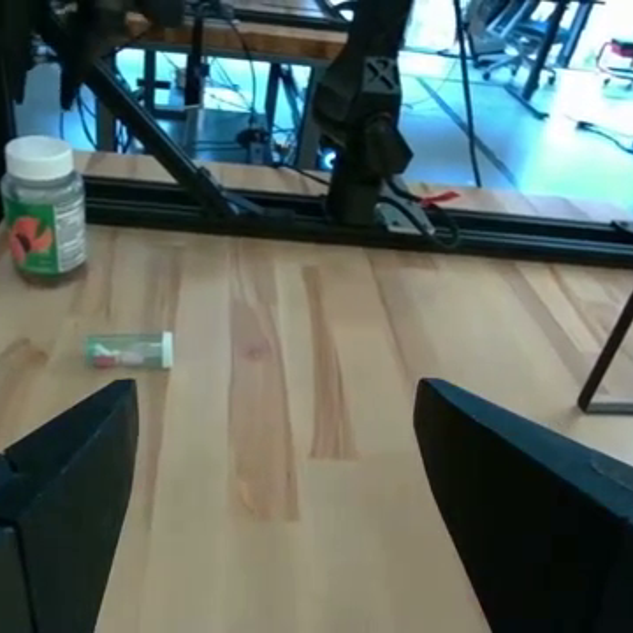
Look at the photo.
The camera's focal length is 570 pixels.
**Question:** What's the minimum gripper opening that fits around the white cap at pixel [39, 155]?
**Answer:** The white cap at pixel [39, 155]: about 0.049 m.

